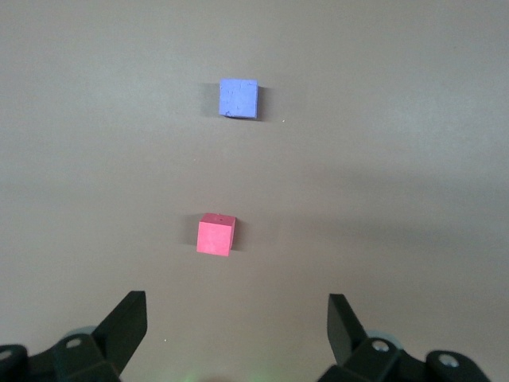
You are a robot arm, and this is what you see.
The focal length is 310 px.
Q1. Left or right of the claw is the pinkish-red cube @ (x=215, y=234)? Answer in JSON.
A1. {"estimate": "left"}

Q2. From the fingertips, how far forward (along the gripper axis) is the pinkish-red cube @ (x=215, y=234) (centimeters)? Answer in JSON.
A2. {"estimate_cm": 39.2}

